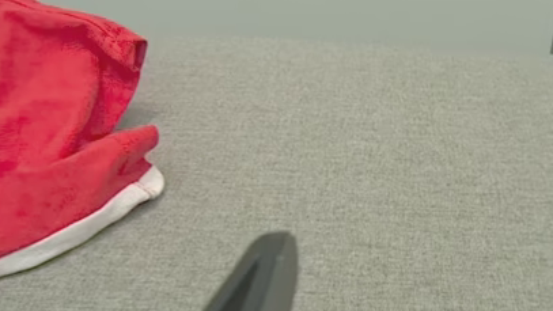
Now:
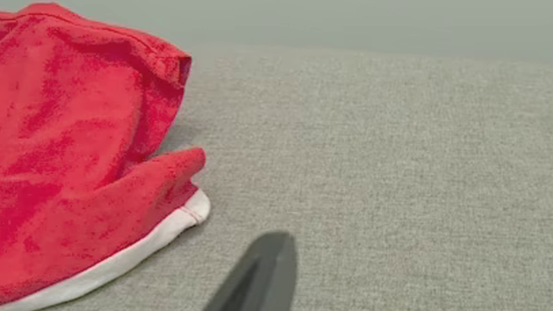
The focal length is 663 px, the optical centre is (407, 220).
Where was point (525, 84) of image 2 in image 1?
[475, 71]
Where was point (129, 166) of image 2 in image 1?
[84, 143]
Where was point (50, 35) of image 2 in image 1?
[7, 19]
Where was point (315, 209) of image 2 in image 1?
[266, 185]
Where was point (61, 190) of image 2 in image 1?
[17, 165]
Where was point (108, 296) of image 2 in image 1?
[63, 266]
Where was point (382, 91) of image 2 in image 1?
[336, 77]
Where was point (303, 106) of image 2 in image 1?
[259, 90]
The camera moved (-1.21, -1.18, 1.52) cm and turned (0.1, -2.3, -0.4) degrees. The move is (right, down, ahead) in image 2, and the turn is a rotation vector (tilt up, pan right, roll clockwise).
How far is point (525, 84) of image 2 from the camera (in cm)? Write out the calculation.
Same point in image 1: (475, 71)
Lens distortion: small
With the camera's turn undone = (475, 71) rotated by (-0.1, 2.3, 0.4) degrees = (503, 72)
Disparity in x = 503 − 525 = -22 px
Pixels from centre = 503 − 407 = 96 px
Depth = (focal length × move right − pixels from centre × move ahead) ÷ disparity = (663 × (-1.21) − 96 × 1.52) ÷ (-22) = (-802.23 − 145.92) ÷ (-22) = -948.15 ÷ (-22) = 43.1 cm
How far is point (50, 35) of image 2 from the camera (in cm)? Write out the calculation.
Same point in image 1: (7, 19)
Lens distortion: too large to triangulate
Depth ≈ 31.0 cm
